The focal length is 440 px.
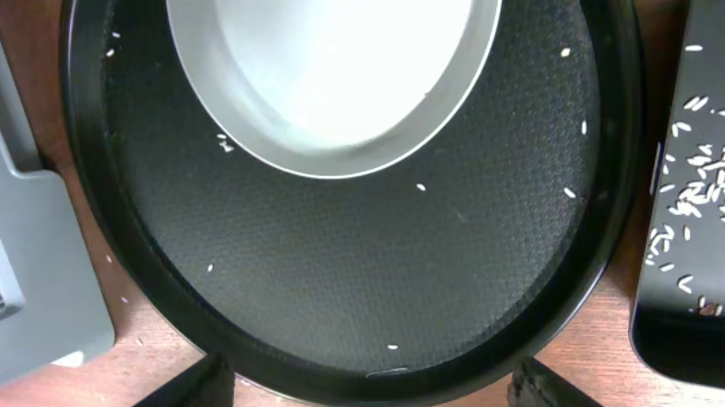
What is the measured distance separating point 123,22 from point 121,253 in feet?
0.550

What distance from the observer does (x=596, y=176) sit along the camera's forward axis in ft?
0.716

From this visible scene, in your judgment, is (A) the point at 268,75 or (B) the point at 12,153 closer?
(A) the point at 268,75

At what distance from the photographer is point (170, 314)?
342mm

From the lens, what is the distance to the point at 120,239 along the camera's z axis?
33.8cm

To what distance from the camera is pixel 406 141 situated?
0.247m

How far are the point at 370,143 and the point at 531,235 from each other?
105mm

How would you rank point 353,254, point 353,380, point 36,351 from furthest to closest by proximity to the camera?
point 36,351 → point 353,380 → point 353,254

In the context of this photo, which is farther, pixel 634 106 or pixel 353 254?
pixel 353 254

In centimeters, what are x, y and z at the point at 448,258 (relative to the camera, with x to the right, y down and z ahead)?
(5.2, 3.3, 26.1)

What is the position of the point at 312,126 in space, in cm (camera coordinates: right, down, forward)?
(-3.0, -4.6, 26.6)

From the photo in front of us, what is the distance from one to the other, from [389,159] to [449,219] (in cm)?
5.0

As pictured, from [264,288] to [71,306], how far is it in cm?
18.6

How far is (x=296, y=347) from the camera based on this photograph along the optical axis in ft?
1.064

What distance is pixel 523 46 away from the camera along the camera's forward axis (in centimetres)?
21.5

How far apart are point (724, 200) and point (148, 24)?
34.5 cm

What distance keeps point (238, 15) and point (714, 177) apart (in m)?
0.264

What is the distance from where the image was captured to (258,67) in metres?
0.266

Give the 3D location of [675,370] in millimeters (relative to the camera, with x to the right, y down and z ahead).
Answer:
(145, 77, 196)

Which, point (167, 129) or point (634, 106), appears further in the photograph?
point (167, 129)

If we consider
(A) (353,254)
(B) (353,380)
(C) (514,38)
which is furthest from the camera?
(B) (353,380)

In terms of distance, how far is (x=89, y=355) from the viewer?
391 millimetres

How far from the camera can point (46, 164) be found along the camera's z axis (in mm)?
371
